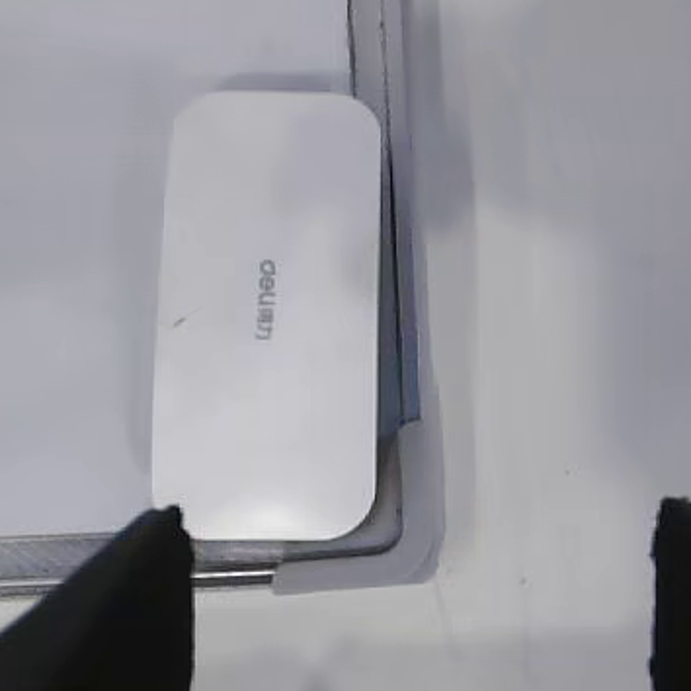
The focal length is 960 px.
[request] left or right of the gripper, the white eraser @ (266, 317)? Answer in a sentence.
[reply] Relative to the end effector, the white eraser @ (266, 317) falls on the left.
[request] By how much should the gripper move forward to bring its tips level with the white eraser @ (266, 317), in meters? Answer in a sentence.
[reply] In the pointing direction, the distance still to close between the jaws and the white eraser @ (266, 317) is 0.144 m.
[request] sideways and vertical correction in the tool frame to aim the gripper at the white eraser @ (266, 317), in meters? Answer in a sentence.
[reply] Aligning the claw with the white eraser @ (266, 317) in the gripper's frame takes 0.039 m to the left and 0.023 m down.
